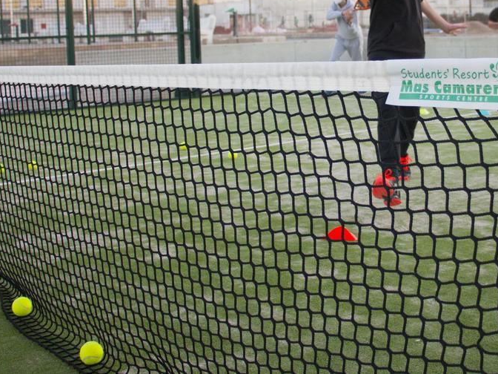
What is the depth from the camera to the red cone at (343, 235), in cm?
395.8
